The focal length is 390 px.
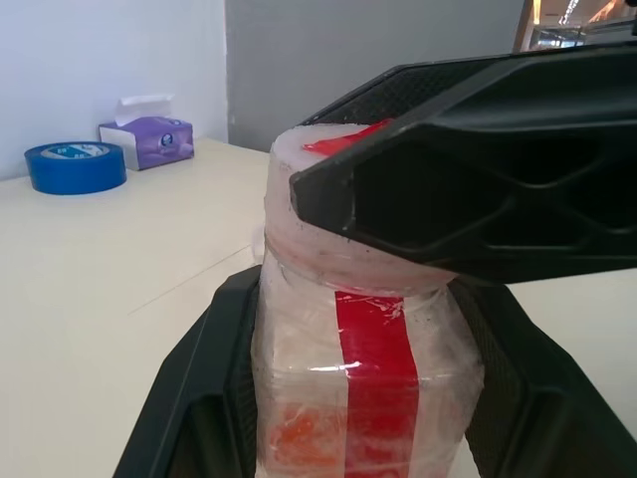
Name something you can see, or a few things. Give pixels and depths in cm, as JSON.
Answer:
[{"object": "bottle", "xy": [348, 397], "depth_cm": 6.1}]

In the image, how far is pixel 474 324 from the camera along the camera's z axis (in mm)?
69

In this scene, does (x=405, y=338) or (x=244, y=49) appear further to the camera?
(x=244, y=49)

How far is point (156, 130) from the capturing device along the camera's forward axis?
613mm

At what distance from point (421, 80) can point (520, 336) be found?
49 millimetres

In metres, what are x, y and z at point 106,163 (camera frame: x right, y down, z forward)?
(-0.284, -0.105, 0.522)

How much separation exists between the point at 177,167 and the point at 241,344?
2.048 ft

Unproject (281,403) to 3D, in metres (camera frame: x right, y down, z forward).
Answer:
(-0.006, 0.026, 0.063)

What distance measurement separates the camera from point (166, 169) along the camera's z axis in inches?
24.61

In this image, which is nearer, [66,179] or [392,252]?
[392,252]

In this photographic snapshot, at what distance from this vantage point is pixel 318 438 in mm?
65

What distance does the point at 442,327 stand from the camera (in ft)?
0.222

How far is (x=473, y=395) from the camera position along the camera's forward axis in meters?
0.065

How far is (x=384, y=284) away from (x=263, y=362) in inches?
0.93

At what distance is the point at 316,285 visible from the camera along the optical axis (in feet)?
0.224

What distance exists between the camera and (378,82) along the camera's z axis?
3.00 inches

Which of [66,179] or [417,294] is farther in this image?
[66,179]
